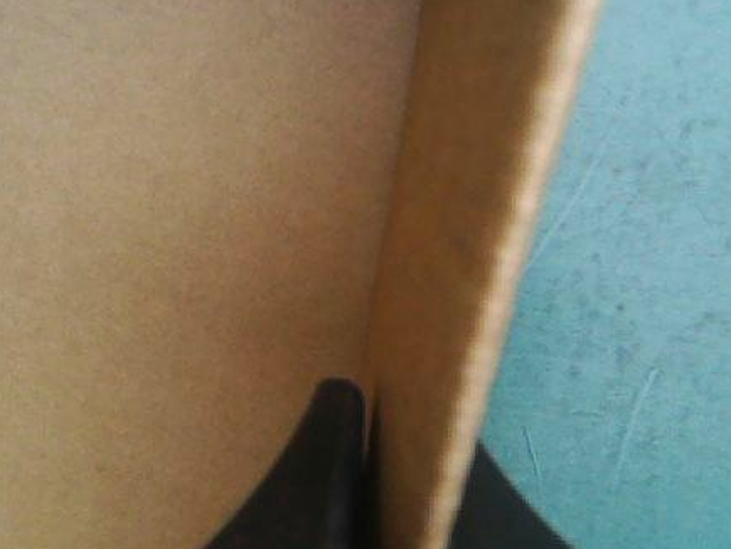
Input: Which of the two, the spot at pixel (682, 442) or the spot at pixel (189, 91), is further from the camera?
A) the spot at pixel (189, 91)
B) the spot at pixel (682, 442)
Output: B
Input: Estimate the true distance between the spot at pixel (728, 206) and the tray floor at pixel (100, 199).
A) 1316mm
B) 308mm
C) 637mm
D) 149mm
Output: D
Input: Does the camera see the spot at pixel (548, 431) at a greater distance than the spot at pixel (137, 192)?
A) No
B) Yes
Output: B
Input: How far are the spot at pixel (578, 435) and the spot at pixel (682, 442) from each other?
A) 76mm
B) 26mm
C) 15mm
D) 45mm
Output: B
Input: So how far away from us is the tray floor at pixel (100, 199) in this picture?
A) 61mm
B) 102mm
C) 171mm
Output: C
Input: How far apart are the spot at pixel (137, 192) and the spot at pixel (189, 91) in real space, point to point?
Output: 24mm
